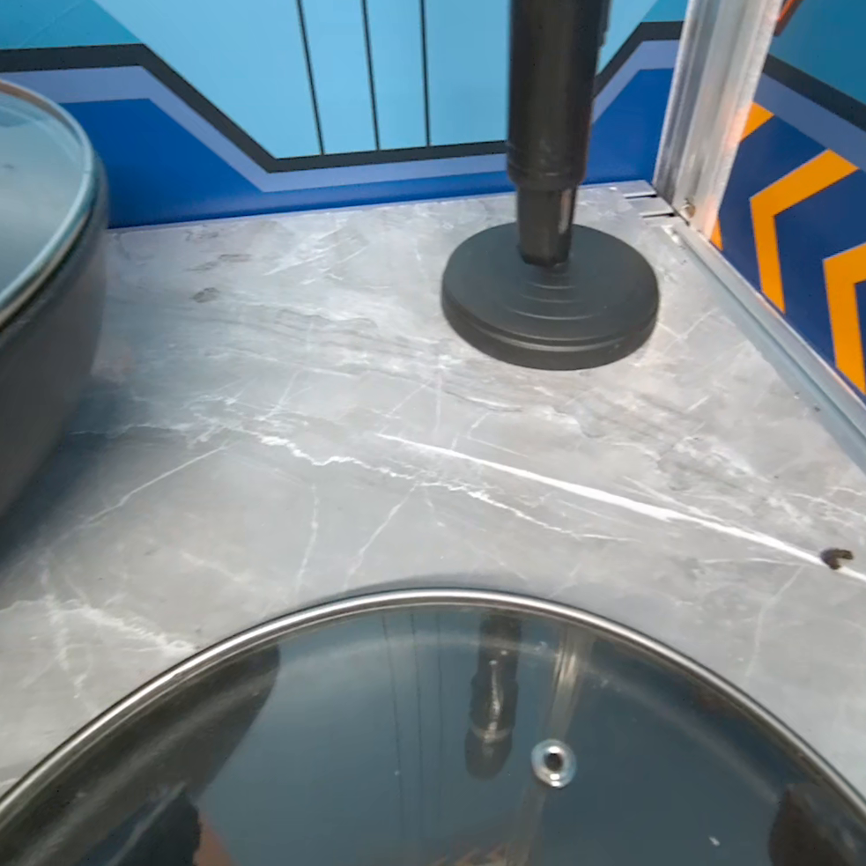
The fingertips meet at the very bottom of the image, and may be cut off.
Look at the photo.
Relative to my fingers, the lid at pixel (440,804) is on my left.
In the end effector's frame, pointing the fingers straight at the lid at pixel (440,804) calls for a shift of 1.2 cm left and 5.2 cm down.
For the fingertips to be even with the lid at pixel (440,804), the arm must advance 4.1 cm.
